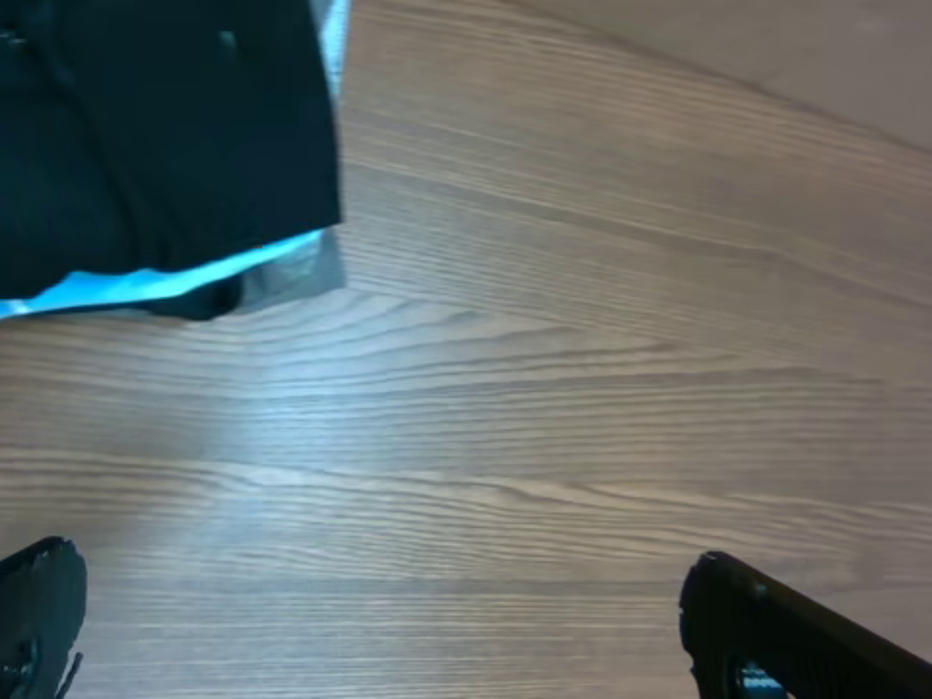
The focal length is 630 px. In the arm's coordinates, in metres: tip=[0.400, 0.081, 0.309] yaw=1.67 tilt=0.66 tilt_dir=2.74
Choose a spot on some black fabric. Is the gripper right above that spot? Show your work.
Black fabric: pixel (86, 134)
Where the gripper would land: (208, 457)
Error right in the image ≈ -0.064 m
Error up in the image ≈ 0.131 m
Image right, in the arm's axes = (cos(yaw), sin(yaw)) = (cos(1.67), sin(1.67)) = (-0.099, 0.995)
Image up, in the arm's axes = (-sin(yaw), cos(yaw)) = (-0.995, -0.099)
Move = error right · image right + error up · image up = -0.064 · (-0.099, 0.995) + 0.131 · (-0.995, -0.099) = (-0.124, -0.077) m
New position = tip + move = (0.400, 0.081) + (-0.124, -0.077) = (0.276, 0.004) m
Length of the move = √((-0.124)² + (-0.077)²) = 0.146 m
Lined up (within 0.02 m)? 0.146 ≥ 0.02, so no
